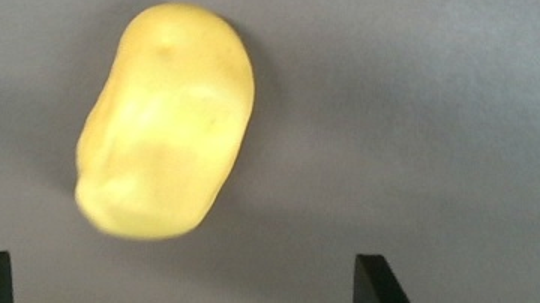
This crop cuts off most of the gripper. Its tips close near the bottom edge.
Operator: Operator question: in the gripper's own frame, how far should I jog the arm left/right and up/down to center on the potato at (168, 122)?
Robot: left 0.8 cm / up 4.2 cm
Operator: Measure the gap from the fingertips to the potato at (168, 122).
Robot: 5.8 cm
